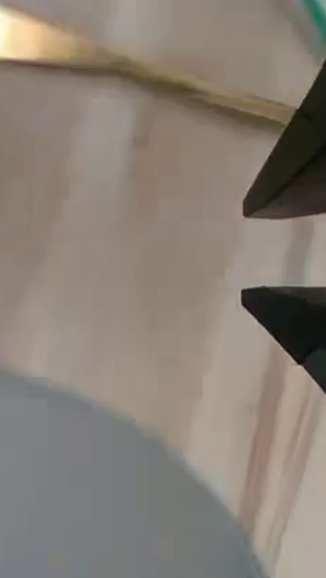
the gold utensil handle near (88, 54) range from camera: 13.3 cm
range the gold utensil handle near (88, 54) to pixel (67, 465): 12.6 cm
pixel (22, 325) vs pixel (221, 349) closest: pixel (22, 325)
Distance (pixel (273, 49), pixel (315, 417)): 14.4 cm
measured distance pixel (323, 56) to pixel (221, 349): 11.7 cm
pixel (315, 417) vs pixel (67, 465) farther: pixel (315, 417)
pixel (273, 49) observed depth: 15.7 cm
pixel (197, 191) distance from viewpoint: 15.2 cm
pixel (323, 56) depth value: 16.7 cm
